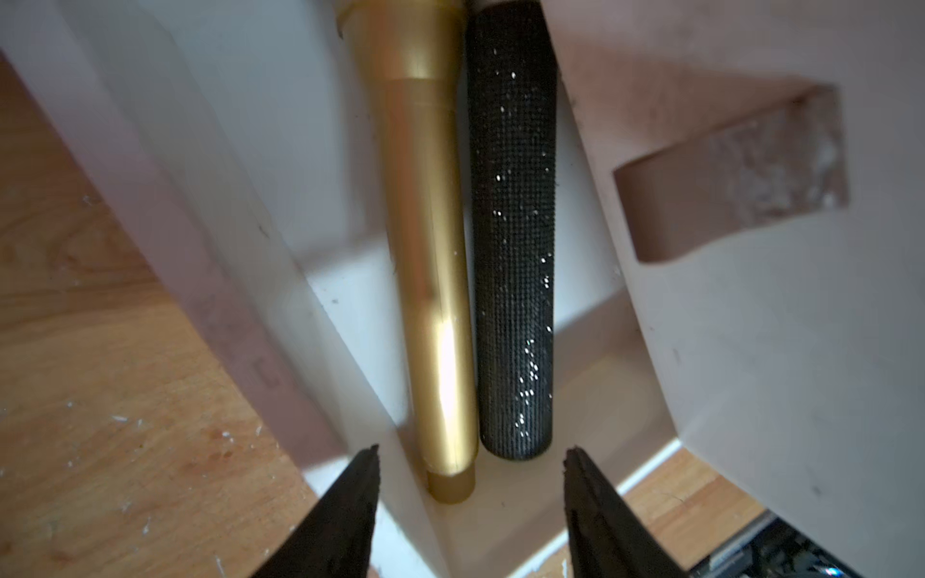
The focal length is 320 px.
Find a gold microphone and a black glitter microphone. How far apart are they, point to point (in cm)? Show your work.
Gold microphone: at (430, 250), depth ≈ 13.4 cm
Black glitter microphone: at (516, 250), depth ≈ 14.6 cm
Offset across the image ≈ 3.7 cm
Depth offset = 14.6 - 13.4 = 1.2 cm
Straight-line distance = √(offset across the image² + depth offset²) = √(3.7² + 1.2²) = 3.9 cm
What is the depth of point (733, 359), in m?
0.100
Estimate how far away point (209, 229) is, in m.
0.087
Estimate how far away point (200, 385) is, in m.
0.153
